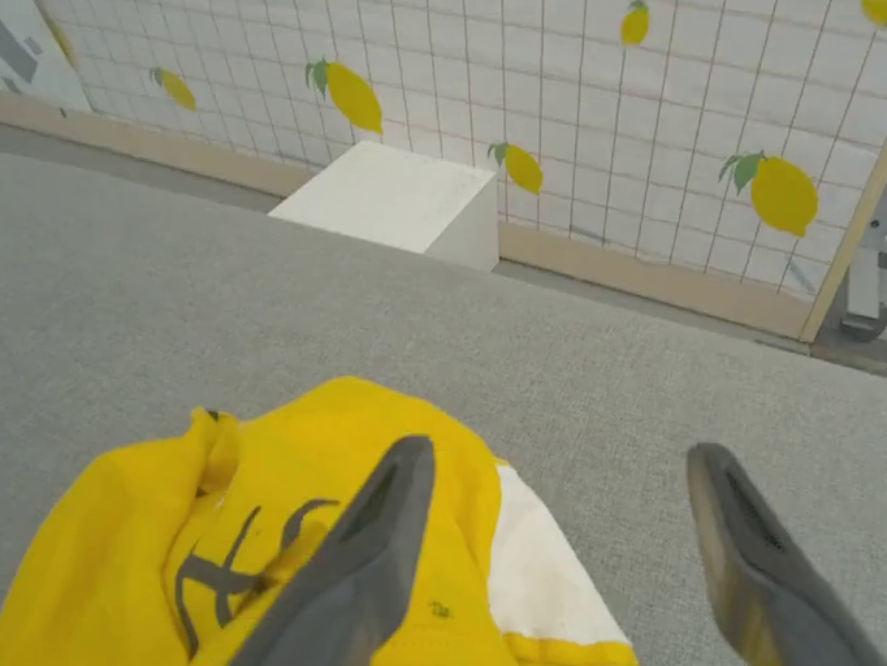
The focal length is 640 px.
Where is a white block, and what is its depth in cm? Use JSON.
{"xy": [399, 199], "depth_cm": 82.3}
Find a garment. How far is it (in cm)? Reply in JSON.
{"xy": [191, 518], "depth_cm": 18.6}
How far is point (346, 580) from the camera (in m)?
0.078
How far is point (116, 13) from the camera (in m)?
0.927
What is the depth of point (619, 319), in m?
0.370
